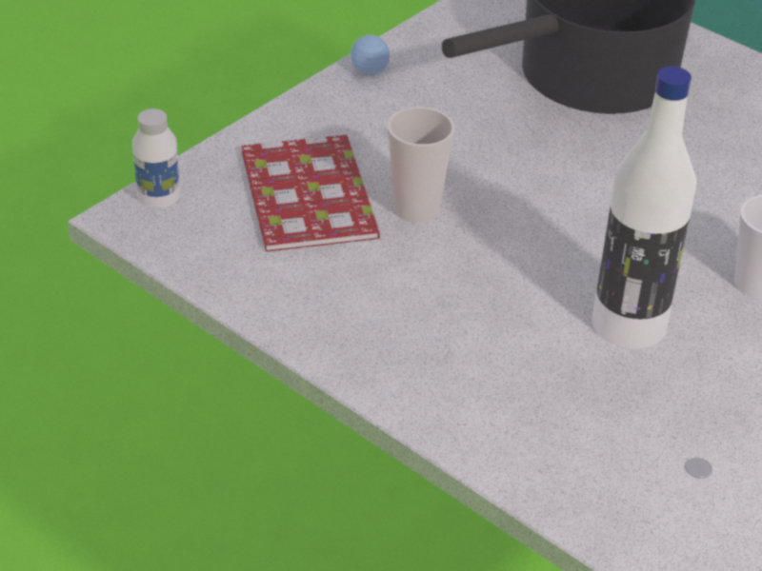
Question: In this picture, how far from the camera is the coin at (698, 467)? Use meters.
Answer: 1.44 m

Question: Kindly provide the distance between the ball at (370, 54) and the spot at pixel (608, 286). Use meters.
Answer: 0.51 m

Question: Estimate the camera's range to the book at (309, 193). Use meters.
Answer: 1.71 m

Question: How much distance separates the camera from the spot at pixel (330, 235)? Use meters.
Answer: 1.66 m

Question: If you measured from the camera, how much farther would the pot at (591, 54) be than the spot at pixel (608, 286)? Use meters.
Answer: 0.28 m

